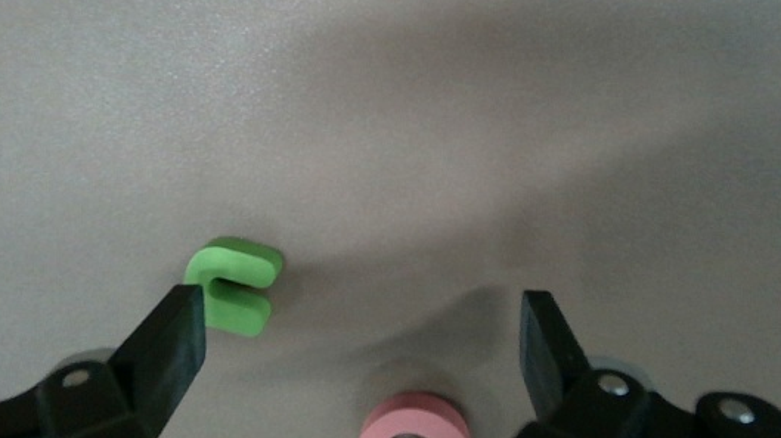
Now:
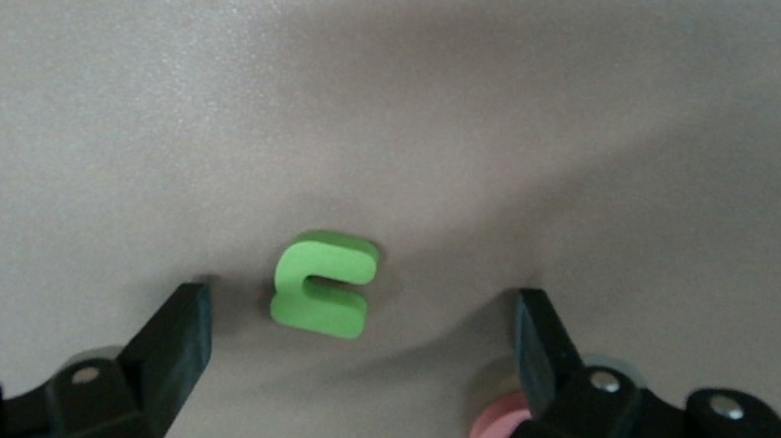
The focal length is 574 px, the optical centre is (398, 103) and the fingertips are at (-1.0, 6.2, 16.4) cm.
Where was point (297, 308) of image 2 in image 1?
[204, 307]
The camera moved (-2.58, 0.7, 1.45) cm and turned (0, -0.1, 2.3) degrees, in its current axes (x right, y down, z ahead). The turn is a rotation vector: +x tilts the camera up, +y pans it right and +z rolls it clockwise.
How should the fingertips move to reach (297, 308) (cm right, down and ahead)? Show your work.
Match in image 1: (204, 307)
Lens distortion: small
With the camera's turn undone = (204, 307) rotated by (0, 0.1, -2.3) degrees = (213, 314)
Parallax in x = 213 - 297 = -84 px
Pixels from centre = 213 - 398 = -185 px
Depth = (focal length * move right - pixels from centre * move ahead) / parallax = (574 * (-2.58) - (-185) * 1.45) / (-84) = (-1480.92 - (-268.25)) / (-84) = -1212.67 / (-84) = 14.4 cm
Right of the camera = (x - centre x) * depth / focal length = (297 - 398) * 14.4 / 574 = -2.5 cm
Down from the camera = (y - centre y) * depth / focal length = (308 - 103) * 14.4 / 574 = 5.1 cm
Offset = (right, down, depth) - fingertips = (-2.5, 5.1, 14.4) - (-1.0, 6.2, 16.4) = (-1.5, -1.1, -2.0) cm
Between the fingers? maybe
